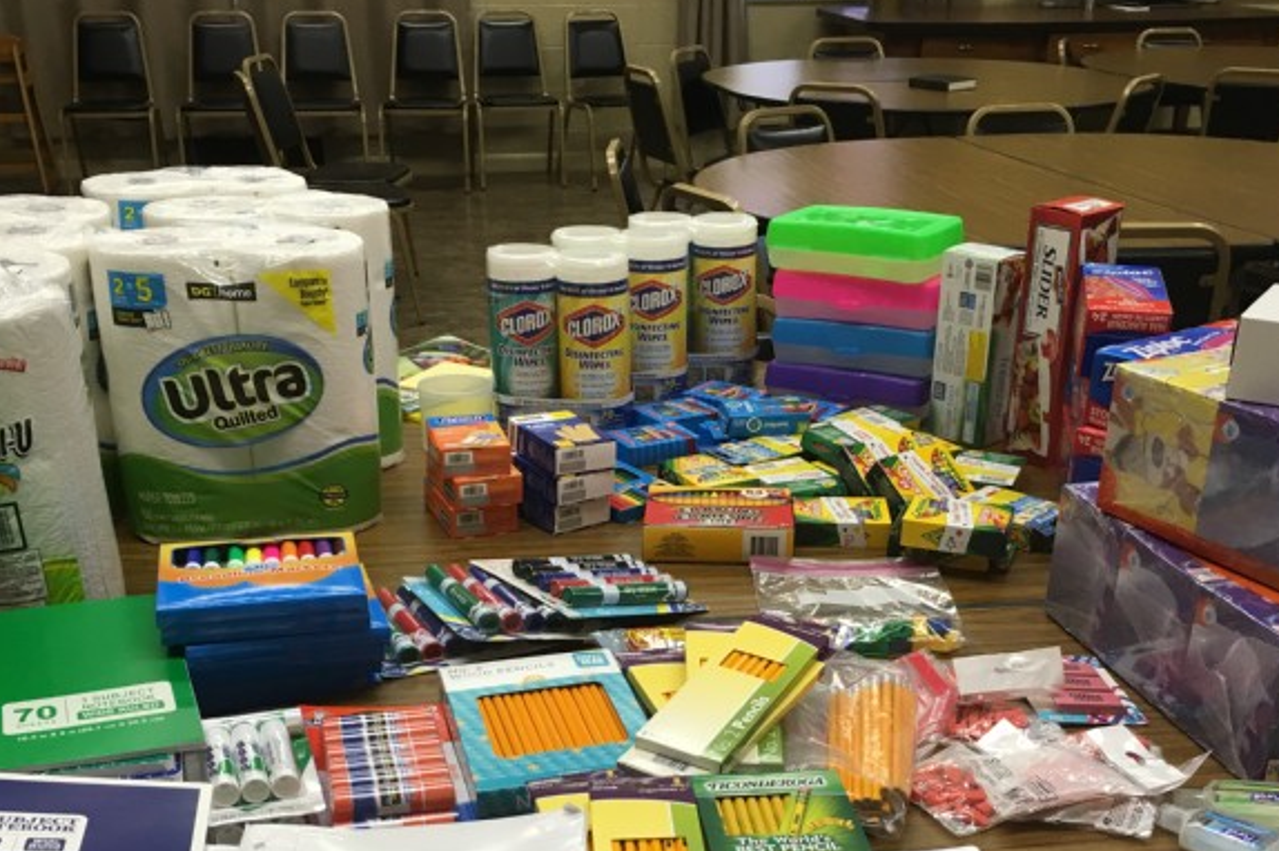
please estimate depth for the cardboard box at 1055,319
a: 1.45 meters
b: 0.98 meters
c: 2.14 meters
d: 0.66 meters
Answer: c
